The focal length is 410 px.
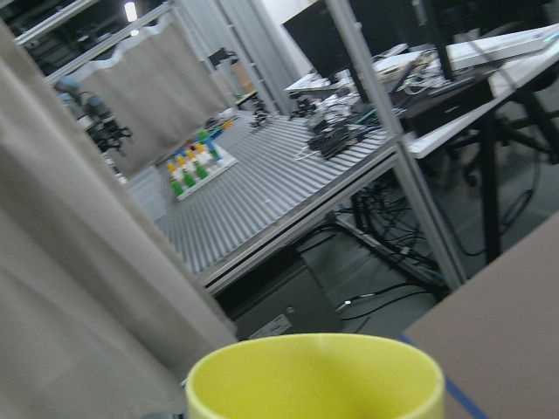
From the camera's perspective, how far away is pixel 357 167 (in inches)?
41.07

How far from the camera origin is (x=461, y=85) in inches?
42.64

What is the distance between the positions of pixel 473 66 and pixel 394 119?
0.404 m

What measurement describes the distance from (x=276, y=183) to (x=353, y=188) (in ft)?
0.931

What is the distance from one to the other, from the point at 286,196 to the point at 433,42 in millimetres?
571

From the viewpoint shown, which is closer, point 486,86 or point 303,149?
point 486,86

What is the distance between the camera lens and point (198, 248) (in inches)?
46.00

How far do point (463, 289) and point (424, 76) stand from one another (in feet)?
3.144

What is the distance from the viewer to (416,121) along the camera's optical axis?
109.1 cm

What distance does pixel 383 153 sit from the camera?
3.437 ft

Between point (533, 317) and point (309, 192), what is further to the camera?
point (309, 192)

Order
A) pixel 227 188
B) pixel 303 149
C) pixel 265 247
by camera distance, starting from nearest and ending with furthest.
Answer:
pixel 265 247 → pixel 303 149 → pixel 227 188

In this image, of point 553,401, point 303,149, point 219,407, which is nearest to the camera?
point 219,407

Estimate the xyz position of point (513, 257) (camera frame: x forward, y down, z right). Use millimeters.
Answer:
(500, 58, 288)

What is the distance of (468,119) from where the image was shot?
3.529 feet

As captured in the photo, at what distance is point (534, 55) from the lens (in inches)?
44.42

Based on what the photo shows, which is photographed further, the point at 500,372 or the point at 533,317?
the point at 533,317

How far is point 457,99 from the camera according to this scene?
107.1cm

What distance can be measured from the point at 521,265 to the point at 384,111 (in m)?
0.626

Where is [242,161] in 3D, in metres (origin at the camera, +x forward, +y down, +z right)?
(1.691, -0.206, -0.155)

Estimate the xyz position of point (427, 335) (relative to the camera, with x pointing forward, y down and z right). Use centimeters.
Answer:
(47.5, 14.6, 17.4)

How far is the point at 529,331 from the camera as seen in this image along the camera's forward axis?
412 mm

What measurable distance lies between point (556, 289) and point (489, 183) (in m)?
0.869
